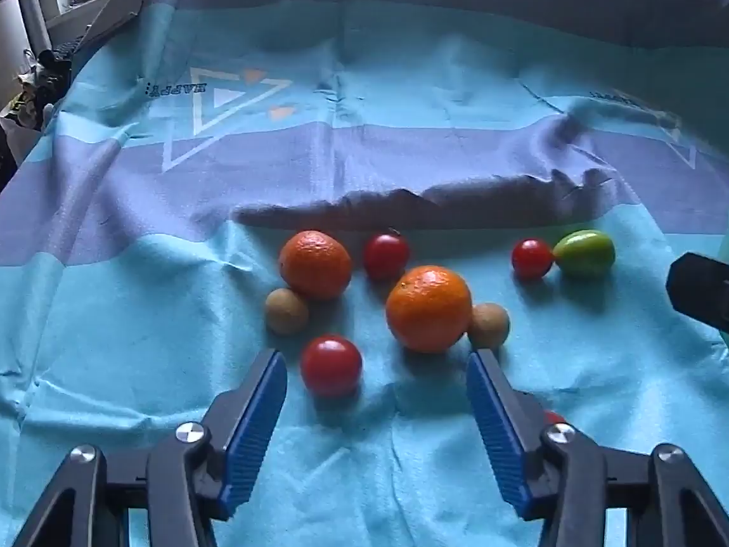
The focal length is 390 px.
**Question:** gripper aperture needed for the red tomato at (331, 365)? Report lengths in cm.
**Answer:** roughly 3.0 cm

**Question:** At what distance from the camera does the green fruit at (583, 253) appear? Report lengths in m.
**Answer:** roughly 0.231 m

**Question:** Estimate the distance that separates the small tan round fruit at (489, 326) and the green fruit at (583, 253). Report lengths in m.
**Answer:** roughly 0.091 m

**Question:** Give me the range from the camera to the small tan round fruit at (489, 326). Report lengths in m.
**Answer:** roughly 0.197 m

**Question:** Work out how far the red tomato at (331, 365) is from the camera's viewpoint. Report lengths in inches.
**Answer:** roughly 7.0 in

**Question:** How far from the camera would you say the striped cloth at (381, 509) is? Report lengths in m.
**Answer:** roughly 0.146 m

